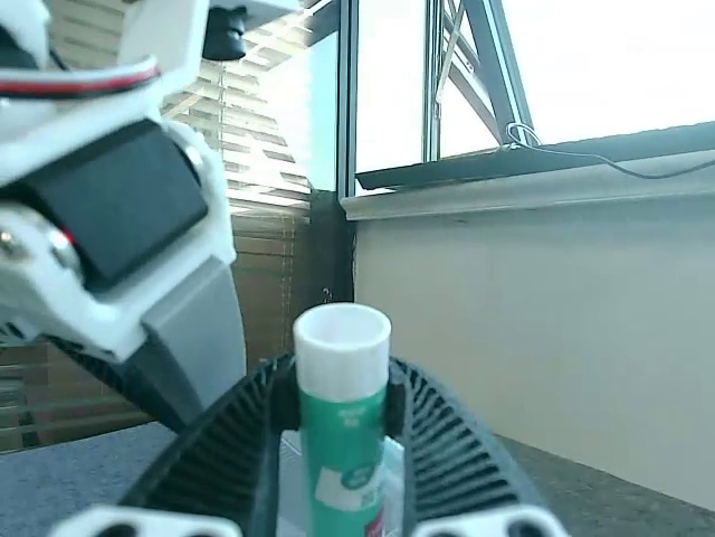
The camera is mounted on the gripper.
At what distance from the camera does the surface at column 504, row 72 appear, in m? ~0.781 meters
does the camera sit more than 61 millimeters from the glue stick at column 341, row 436 yes
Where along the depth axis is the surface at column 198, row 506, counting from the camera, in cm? ~7.9 centimeters
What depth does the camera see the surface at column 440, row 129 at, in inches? ~29.4 inches
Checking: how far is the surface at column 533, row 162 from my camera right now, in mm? ~419 millimeters
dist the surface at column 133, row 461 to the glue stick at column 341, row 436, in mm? ~436 millimeters
